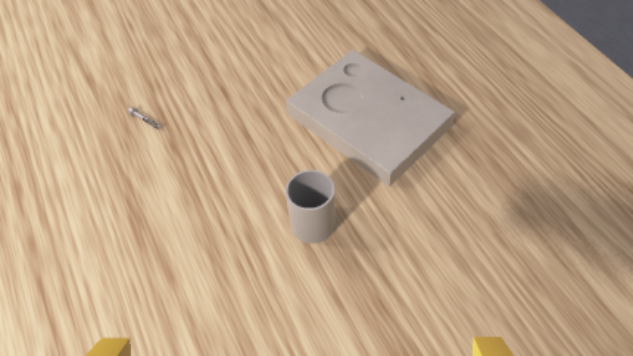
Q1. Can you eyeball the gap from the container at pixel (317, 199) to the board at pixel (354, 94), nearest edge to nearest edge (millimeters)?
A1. 45

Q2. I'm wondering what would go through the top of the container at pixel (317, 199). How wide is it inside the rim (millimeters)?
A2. 29

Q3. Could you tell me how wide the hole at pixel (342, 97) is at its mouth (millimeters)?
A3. 32

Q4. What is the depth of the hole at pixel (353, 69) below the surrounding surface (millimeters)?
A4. 4

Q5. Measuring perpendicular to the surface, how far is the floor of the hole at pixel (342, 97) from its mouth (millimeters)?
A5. 4

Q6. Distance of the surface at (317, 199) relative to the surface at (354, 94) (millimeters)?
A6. 102

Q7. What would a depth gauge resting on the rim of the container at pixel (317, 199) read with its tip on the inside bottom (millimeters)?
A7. 41

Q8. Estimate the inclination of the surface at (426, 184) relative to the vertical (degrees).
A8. 90

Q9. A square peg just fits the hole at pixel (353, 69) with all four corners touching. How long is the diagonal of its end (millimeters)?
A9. 16

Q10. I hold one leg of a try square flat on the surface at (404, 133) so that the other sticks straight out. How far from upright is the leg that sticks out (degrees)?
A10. 0

